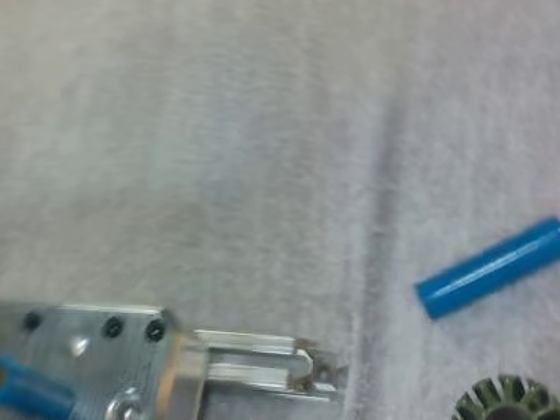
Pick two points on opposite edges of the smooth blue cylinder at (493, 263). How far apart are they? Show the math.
Physical size ≈ 1.8 cm
Endpoints: (486, 249), (504, 286)
Apparent size = √((504 - 486)² + (286 - 249)²) = 41 px
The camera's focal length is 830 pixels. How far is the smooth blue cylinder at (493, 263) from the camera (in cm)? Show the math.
Distance from the camera = focal length × physical size / apparent size = 830 × 1.8 / 41 = 36.4 cm
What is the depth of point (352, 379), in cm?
37.9
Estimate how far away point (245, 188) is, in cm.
44.4
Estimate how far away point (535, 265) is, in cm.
35.8
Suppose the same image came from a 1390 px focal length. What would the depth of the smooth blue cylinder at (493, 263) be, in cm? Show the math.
Distance from the camera = focal length × physical size / apparent size = 1390 × 1.8 / 41 = 61.0 cm
